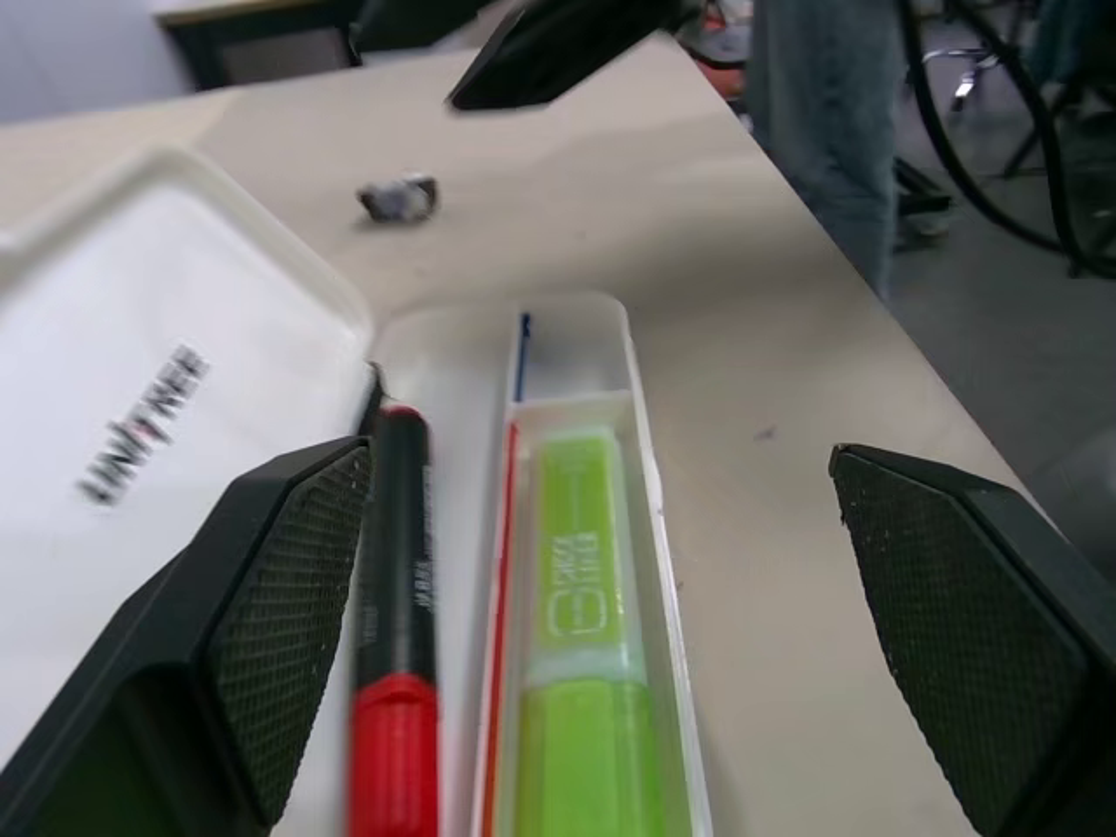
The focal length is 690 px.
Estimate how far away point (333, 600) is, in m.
0.085
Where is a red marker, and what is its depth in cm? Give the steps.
Location: (394, 665)
Edges: (358, 619), (433, 619)
Size in pixels = 433 - 358 = 75 px
True size ≈ 1.7 cm
Depth = focal length * true size / size in pixels = 690 * 1.7 / 75 = 15.6 cm
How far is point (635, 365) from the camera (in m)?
0.225
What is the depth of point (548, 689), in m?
0.146
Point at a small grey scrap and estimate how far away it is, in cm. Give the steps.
Location: (398, 197)
Edges: (364, 209), (436, 194)
Size in pixels = sqrt((436 - 364)^2 + (209 - 194)^2) = 74 px
True size ≈ 3.8 cm
Depth = focal length * true size / size in pixels = 690 * 3.8 / 74 = 35.4 cm
